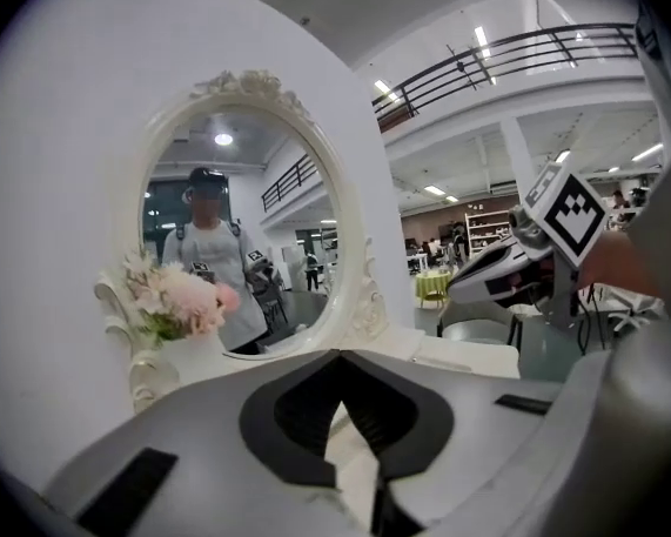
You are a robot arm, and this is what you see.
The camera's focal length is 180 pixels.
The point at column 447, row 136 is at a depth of 166 centimeters.
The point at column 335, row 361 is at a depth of 10 centimeters.
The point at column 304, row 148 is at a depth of 42 centimeters.
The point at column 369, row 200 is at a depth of 57 centimeters.
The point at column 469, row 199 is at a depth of 404 centimeters.
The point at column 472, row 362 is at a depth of 42 centimeters.
